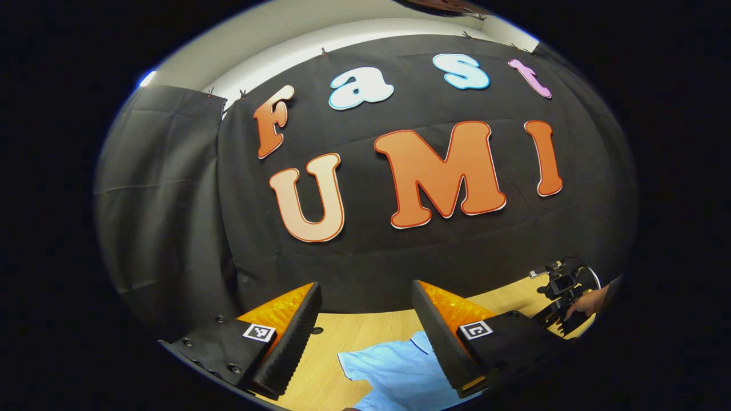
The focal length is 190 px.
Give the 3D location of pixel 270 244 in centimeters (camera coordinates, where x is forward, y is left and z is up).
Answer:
(71.0, 41.2, -17.3)

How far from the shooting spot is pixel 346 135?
0.573 m

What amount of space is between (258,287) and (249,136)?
0.876 m

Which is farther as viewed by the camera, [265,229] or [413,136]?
[265,229]

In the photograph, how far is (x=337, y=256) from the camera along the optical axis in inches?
24.61

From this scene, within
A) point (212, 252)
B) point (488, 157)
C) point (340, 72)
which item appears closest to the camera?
point (488, 157)

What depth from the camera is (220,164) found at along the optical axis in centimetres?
74.3

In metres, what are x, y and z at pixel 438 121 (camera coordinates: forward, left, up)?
(0.477, -0.229, 0.311)

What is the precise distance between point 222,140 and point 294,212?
0.718 metres

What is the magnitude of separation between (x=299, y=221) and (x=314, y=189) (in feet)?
0.485

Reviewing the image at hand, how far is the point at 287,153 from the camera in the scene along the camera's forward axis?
2.160 feet

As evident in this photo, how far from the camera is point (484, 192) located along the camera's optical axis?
46.2 centimetres

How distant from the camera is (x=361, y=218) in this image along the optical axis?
0.583m

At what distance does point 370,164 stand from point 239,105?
3.167 feet

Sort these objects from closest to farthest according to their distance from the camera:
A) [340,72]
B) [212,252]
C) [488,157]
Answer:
[488,157], [340,72], [212,252]

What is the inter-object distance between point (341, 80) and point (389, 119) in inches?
12.42

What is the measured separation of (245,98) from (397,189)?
3.549 ft

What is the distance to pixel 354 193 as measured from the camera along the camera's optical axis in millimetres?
581

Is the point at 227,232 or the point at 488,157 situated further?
the point at 227,232

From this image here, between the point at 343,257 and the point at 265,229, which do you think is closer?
the point at 343,257

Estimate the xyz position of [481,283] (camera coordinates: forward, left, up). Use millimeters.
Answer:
(507, -417, -302)

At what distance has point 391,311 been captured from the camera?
0.600 meters

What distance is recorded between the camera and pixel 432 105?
475 mm
